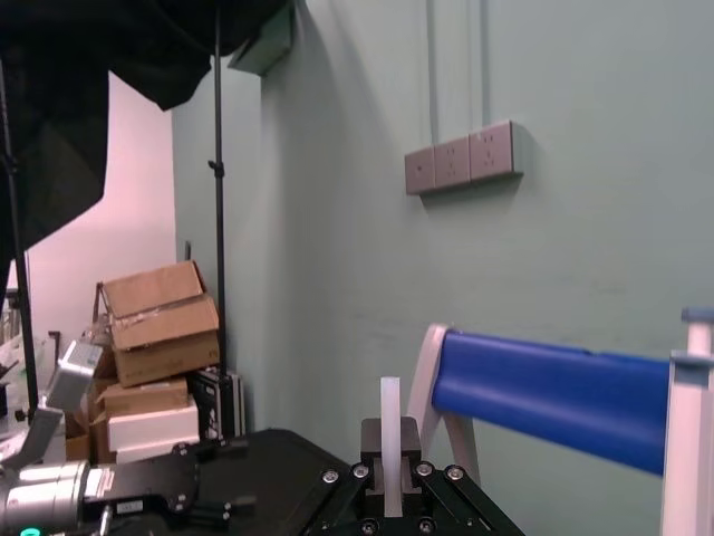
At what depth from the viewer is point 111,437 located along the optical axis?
1.550 meters

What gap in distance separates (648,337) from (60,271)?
8.232 ft

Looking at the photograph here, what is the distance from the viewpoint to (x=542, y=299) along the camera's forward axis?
74.1 cm

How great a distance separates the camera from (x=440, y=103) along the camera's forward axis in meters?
0.895

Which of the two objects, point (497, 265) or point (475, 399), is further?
point (497, 265)

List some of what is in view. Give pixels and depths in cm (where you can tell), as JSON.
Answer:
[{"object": "black drape", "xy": [102, 57], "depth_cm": 108.0}, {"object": "thin pole", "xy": [218, 247]}]

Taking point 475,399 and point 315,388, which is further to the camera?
point 315,388

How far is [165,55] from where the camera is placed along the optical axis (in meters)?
1.125

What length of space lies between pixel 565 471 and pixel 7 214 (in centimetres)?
133.7

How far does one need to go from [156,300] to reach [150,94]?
863 mm

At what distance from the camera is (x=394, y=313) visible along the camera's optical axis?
104.1cm

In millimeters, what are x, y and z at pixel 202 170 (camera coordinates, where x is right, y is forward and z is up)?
(-765, 2110, 505)

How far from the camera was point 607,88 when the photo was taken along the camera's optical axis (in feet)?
2.100

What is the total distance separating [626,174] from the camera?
0.627m

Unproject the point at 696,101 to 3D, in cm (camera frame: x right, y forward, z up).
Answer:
(43.0, 55.8, 22.3)

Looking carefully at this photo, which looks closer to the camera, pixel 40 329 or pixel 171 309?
pixel 171 309

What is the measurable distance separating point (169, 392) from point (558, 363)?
1638mm

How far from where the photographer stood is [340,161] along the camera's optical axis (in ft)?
3.872
